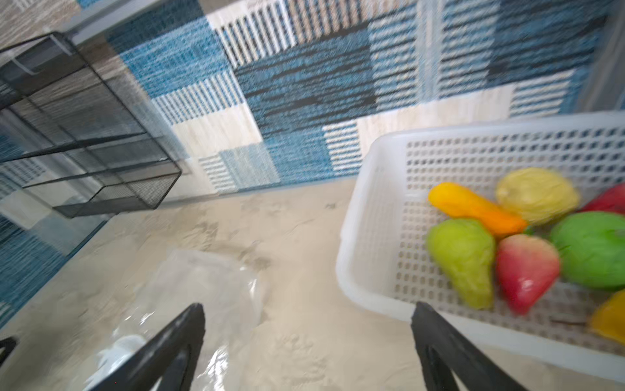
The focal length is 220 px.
depth check: the pear at <463, 261> vs point <192, 194>, which is farther
=> Point <192, 194>.
Can you tell how far point <508, 212> is from the camera?
=> 10.5 inches.
As seen in the photo, which lies farther from the camera: point <545, 213> or point <532, 281>?
=> Point <545, 213>.
is point <431, 357> behind point <100, 367> depth-wise
=> No.
I need the actual distance from the pear at <463, 261> to point <508, 212>, not the on-screen one.
=> 3.8 inches.
